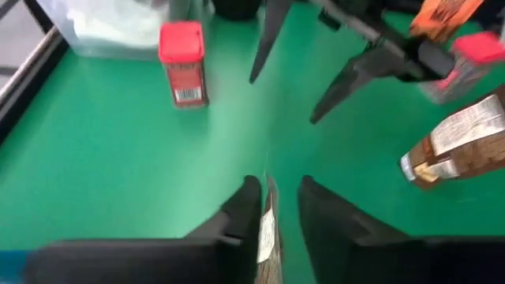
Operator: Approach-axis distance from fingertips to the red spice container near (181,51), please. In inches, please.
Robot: About 7.9 inches
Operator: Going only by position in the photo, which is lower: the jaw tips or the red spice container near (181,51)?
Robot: The jaw tips
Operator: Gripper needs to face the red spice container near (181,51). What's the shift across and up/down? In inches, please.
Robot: Left 3.6 inches and up 2.2 inches
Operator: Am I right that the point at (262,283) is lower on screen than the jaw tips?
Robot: Yes
